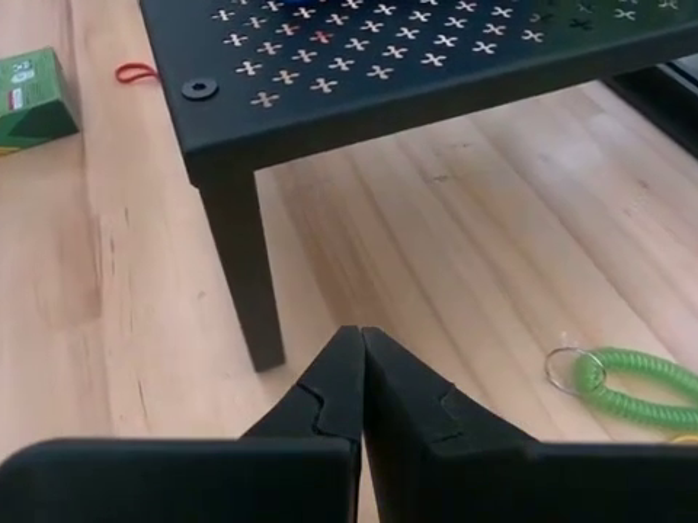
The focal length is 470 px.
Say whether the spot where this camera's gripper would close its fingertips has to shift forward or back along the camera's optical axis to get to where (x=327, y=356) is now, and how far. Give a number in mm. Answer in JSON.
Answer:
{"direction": "back", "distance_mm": 22}

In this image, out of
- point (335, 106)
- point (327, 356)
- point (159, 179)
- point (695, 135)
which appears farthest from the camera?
point (695, 135)

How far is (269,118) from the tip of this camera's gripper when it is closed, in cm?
6.0

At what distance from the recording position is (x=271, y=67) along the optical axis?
128 millimetres

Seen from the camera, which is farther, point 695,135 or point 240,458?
point 695,135

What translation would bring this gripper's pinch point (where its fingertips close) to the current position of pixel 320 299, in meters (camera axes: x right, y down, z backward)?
(-0.019, 0.001, -0.134)

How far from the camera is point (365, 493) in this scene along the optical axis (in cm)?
19.0

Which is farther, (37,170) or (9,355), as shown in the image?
(37,170)

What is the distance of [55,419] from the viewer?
8.03 inches

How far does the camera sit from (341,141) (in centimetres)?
12.3

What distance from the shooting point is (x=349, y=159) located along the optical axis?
0.307 metres

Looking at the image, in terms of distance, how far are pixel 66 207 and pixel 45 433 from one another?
140 mm

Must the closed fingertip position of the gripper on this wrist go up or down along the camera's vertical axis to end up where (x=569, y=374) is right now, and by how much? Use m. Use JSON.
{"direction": "down", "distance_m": 0.033}

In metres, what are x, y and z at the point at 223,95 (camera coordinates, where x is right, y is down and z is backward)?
(-0.033, -0.043, -0.120)

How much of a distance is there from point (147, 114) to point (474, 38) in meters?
0.269

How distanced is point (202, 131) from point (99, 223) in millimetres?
195

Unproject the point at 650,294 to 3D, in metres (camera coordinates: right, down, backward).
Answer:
(0.156, 0.017, -0.252)

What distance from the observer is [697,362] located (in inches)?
9.03

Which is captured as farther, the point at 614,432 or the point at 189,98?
the point at 614,432

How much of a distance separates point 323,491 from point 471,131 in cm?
32.1

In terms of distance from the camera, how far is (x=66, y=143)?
1.023 ft

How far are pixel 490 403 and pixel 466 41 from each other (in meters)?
0.152

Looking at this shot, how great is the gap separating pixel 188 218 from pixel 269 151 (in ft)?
0.573

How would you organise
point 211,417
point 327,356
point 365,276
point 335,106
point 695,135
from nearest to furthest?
1. point 327,356
2. point 335,106
3. point 211,417
4. point 365,276
5. point 695,135

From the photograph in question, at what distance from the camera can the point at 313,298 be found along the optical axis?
0.244 m

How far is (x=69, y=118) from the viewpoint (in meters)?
0.309

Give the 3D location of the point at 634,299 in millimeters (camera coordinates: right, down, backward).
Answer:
(146, 20, -249)
